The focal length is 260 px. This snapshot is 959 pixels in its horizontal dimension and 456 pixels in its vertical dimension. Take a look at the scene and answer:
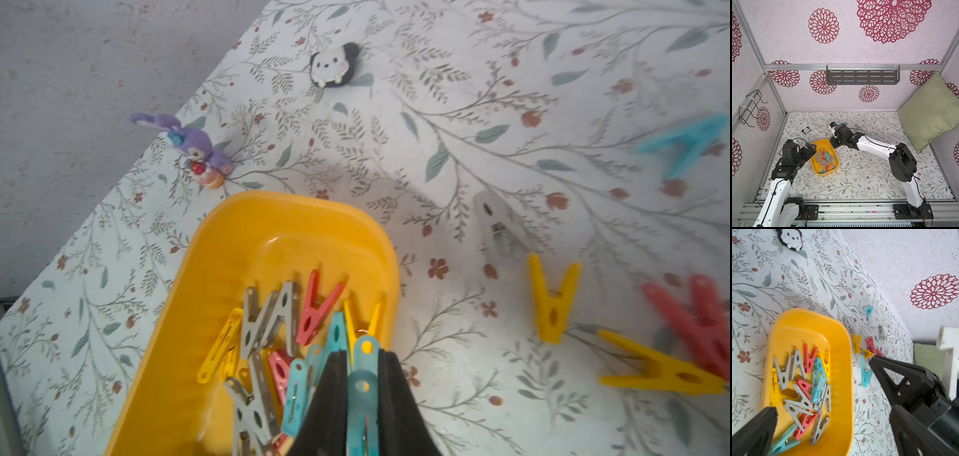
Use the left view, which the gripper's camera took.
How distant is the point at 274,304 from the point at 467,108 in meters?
0.25

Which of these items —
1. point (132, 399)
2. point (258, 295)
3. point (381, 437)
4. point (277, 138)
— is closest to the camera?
point (381, 437)

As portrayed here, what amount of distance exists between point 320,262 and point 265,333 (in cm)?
7.1

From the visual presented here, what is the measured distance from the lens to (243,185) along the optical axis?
289mm

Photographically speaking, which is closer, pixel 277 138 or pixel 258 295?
pixel 258 295

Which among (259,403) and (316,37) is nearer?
(259,403)

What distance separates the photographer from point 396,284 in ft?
0.50

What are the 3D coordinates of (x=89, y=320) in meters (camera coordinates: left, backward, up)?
(0.307, -0.288, -0.101)

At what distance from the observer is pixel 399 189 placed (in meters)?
0.24

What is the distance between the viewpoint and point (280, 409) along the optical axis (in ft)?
0.64

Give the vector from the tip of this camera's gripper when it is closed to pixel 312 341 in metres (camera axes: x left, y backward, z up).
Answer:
(0.040, -0.116, -0.039)

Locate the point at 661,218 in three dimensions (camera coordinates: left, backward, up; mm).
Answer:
(-214, -182, 4)

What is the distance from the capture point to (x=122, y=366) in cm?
25.9

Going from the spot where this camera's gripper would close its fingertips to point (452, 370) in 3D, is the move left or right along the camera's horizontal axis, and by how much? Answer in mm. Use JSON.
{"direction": "right", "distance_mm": 66}

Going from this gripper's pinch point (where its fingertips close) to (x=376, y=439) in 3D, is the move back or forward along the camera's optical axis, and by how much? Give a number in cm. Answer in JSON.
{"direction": "back", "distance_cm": 2.2}

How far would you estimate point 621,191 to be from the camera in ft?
0.63

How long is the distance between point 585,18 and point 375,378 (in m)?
0.35

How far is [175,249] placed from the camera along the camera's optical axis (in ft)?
0.94

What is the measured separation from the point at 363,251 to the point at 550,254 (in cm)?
14.4

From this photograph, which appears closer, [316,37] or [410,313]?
[410,313]

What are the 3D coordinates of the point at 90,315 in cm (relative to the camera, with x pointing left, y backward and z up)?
(30.7, -28.9, -9.7)

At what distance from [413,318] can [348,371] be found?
126mm

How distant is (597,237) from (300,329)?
0.775ft

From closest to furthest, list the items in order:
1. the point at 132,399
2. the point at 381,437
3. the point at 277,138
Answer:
the point at 381,437, the point at 132,399, the point at 277,138

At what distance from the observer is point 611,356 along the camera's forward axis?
167mm

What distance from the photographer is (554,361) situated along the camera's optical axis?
0.570 ft

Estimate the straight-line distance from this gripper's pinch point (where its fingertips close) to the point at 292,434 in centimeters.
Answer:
12.8
